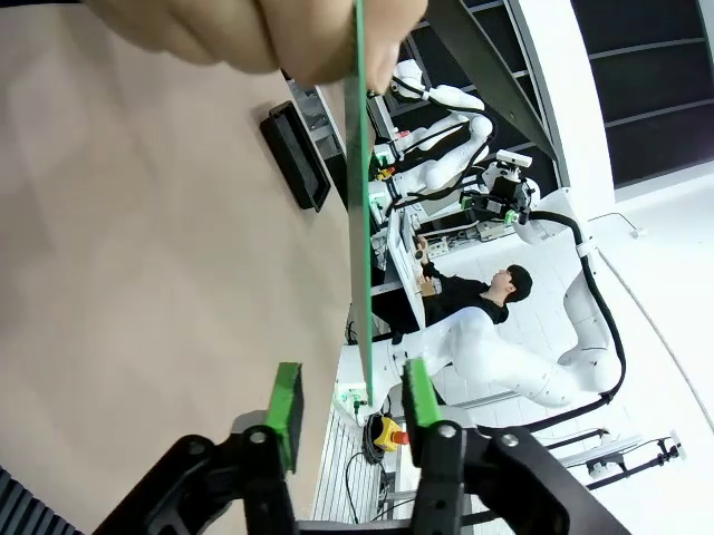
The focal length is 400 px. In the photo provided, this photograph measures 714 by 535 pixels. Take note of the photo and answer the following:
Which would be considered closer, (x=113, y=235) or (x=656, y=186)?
(x=113, y=235)

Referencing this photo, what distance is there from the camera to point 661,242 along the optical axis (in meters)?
3.343

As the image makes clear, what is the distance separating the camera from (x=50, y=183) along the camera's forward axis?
227mm

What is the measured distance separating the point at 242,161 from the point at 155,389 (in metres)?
0.348

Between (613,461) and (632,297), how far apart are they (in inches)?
112.77

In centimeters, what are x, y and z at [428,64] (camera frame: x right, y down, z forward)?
(83.6, -241.8, 419.4)

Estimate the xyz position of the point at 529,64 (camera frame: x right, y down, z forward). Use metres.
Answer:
(1.941, -2.354, 3.837)

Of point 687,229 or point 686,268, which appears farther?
point 687,229

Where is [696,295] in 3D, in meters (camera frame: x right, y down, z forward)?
(2.971, 0.194, 2.637)

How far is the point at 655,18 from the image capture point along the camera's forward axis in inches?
120.34

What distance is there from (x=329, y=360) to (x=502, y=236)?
4.832 m

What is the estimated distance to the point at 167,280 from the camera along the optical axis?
332 millimetres

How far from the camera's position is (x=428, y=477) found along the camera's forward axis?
9.2cm

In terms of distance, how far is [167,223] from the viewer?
1.151 feet

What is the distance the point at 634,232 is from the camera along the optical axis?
367.0 cm

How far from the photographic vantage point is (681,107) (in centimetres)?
350.7

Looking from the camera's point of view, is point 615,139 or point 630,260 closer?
point 630,260

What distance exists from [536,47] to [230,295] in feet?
15.065

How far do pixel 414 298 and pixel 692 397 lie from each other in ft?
7.189

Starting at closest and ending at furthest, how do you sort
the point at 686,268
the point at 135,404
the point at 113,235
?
1. the point at 135,404
2. the point at 113,235
3. the point at 686,268

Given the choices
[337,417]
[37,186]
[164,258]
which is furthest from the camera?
[337,417]

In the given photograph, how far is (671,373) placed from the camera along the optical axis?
2.296 meters

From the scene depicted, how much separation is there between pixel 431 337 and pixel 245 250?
1.844 ft
